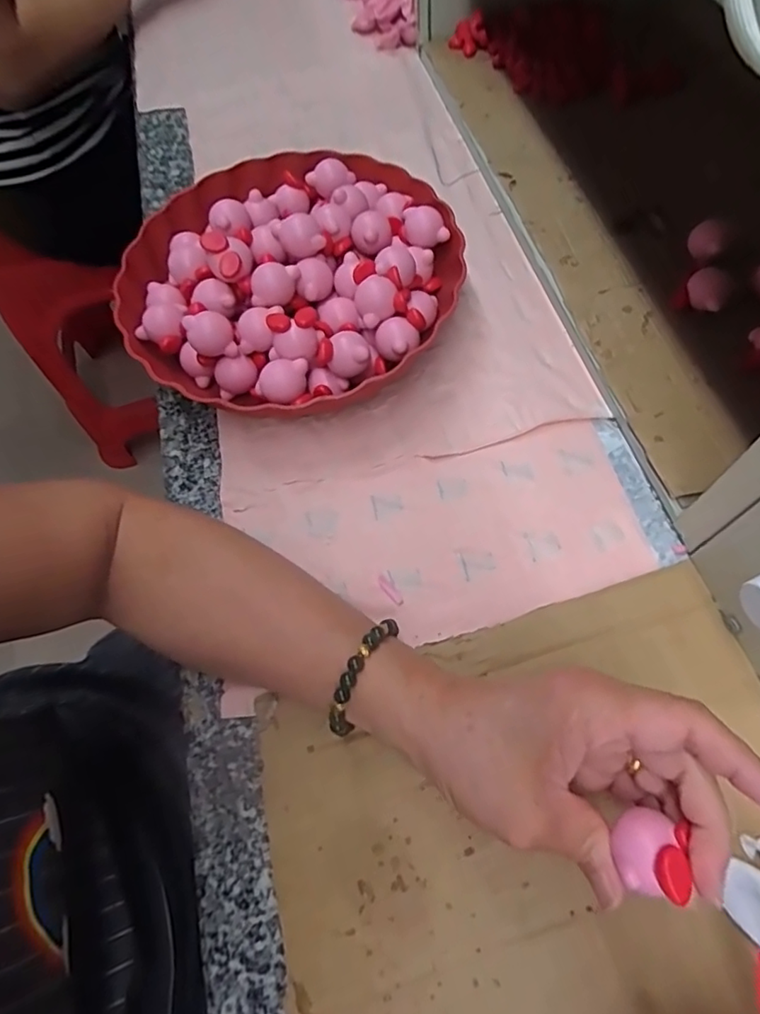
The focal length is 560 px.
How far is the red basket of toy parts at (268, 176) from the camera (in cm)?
40.8
